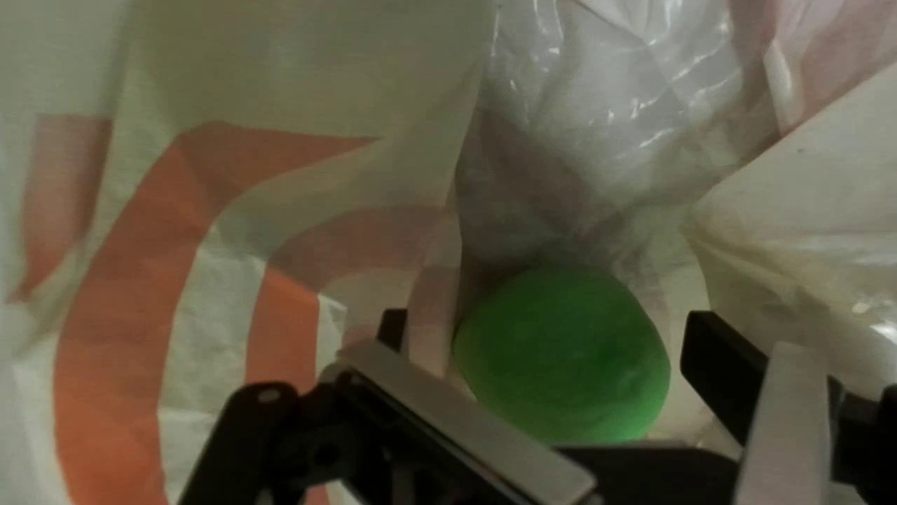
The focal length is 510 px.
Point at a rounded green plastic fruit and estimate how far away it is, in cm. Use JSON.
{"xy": [562, 360], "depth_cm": 16.7}
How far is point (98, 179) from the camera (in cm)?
15.9
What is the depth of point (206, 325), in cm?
18.3
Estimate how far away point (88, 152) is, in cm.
15.6
